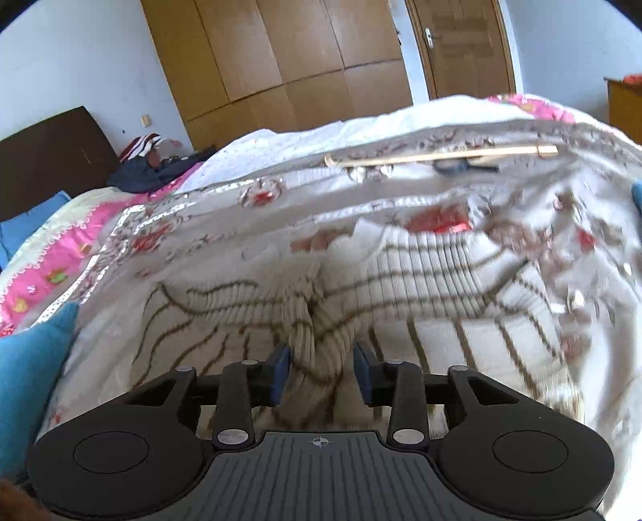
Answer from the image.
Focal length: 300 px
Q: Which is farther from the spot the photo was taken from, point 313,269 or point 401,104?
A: Point 401,104.
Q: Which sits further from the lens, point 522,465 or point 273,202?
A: Point 273,202.
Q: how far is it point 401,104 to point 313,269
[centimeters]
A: About 196.9 cm.
